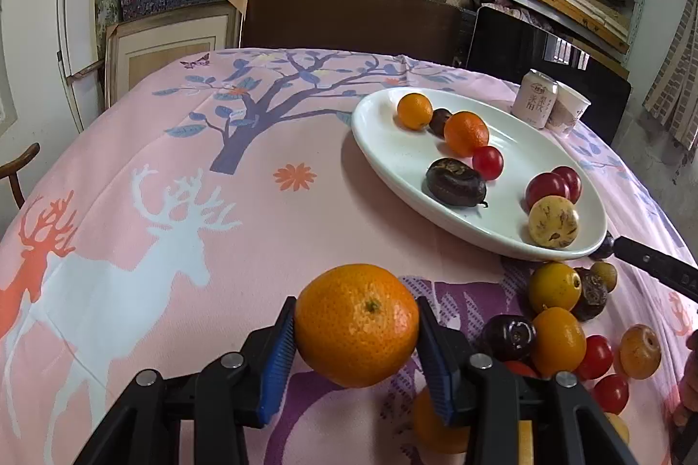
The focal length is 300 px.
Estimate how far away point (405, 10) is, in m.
0.858
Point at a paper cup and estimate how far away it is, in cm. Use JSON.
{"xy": [570, 106], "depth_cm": 35.7}
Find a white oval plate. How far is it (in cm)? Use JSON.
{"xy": [398, 154], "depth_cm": 24.9}
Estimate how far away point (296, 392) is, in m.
0.119
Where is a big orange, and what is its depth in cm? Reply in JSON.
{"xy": [355, 315], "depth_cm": 9.1}
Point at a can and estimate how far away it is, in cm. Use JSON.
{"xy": [538, 91], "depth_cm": 35.8}
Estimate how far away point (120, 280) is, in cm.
13.1
